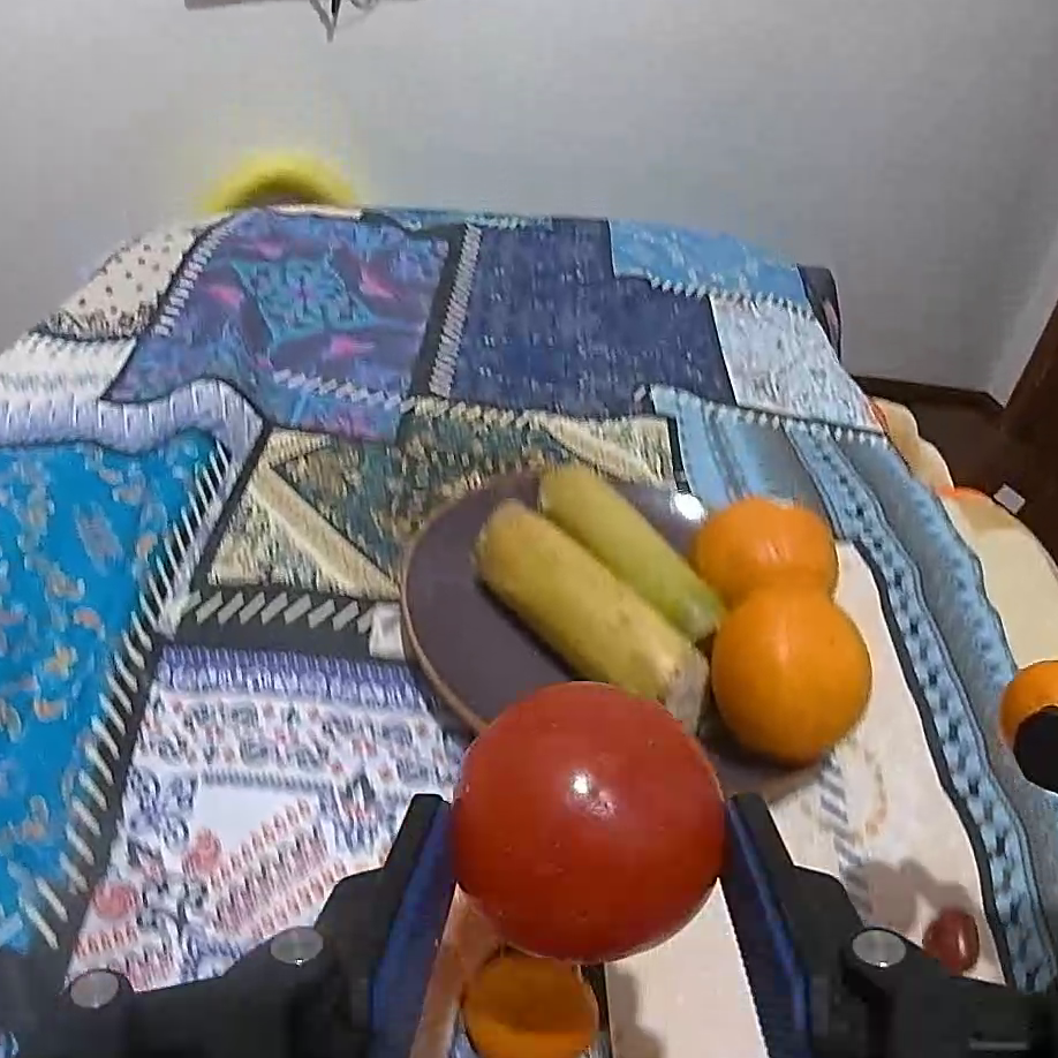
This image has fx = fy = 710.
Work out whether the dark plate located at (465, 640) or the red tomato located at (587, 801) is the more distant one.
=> dark plate
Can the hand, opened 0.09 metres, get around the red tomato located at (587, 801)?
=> Yes.
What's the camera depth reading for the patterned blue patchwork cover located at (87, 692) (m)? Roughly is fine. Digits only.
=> 0.21
